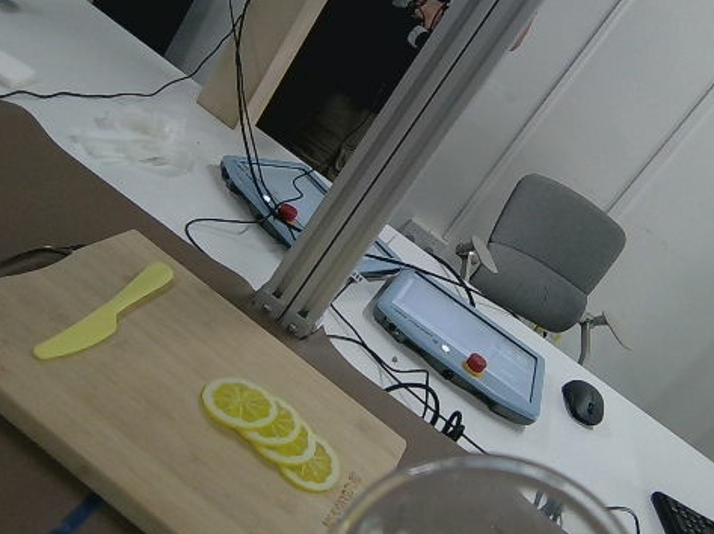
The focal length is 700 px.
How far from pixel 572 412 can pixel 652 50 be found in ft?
5.15

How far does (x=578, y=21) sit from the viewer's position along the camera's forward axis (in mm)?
2282

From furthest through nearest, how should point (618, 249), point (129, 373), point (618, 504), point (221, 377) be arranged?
point (618, 249), point (618, 504), point (221, 377), point (129, 373)

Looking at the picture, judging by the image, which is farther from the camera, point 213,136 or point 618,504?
point 213,136

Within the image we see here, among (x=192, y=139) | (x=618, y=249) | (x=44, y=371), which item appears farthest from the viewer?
(x=618, y=249)

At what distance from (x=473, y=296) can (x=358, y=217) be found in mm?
717

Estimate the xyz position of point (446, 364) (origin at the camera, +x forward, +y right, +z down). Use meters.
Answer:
(1.020, 0.130, 0.142)

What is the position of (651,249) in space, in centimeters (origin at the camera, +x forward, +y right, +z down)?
(245.3, 106.1, -6.2)

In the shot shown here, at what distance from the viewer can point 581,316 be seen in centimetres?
224.6

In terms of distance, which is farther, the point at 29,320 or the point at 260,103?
the point at 260,103

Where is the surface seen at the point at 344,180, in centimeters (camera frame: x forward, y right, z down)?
(64.1, -1.1, -8.0)

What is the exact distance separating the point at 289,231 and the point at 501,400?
0.40 m

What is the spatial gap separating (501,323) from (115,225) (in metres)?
0.79

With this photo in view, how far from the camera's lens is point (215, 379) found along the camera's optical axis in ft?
1.89

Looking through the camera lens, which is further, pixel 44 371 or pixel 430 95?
pixel 430 95

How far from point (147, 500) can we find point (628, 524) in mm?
782

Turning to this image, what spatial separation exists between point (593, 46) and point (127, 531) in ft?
7.39

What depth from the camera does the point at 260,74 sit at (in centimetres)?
130.9

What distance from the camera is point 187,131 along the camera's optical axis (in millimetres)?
1233

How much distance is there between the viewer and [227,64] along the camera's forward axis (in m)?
1.31

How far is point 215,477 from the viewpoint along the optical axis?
496 millimetres

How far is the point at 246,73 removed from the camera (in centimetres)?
131.3

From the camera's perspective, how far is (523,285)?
2.13 m
